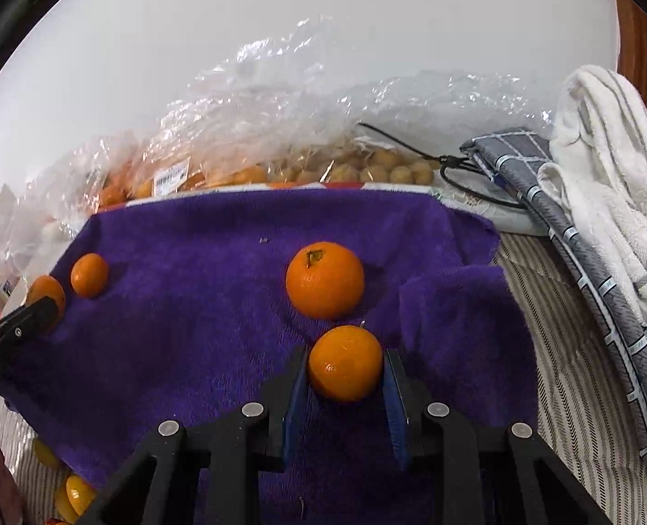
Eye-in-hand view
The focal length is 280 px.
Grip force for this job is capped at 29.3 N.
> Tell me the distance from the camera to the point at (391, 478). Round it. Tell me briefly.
That's 9 centimetres.
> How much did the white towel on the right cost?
Can't tell from the photo
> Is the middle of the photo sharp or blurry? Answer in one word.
Sharp
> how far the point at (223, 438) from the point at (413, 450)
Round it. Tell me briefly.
About 5 centimetres, straight-line.
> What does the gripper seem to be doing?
Picking up an orange fruit
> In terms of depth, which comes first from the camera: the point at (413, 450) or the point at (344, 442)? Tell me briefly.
the point at (413, 450)
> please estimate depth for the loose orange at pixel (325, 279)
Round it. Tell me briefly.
Somewhere near 13 centimetres.
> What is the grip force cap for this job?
29.3 N
